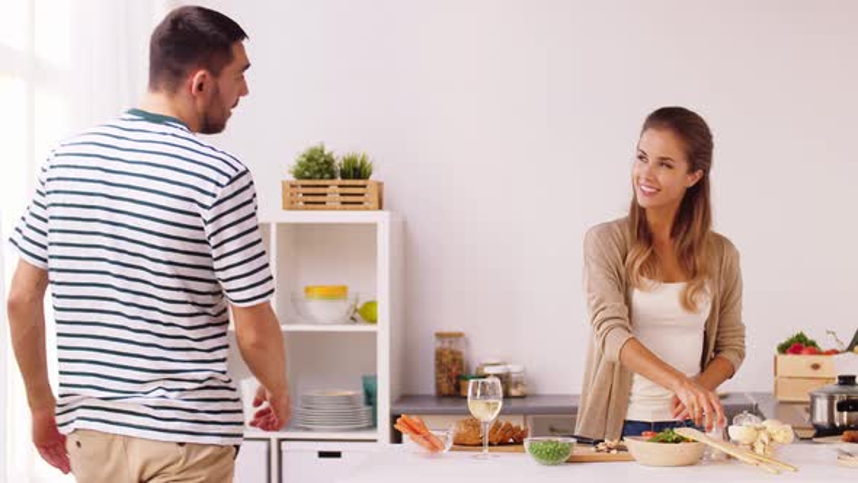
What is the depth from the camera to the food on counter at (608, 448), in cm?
275.8
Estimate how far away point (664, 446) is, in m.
2.56
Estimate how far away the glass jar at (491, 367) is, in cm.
474.6
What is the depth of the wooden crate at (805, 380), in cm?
432.4
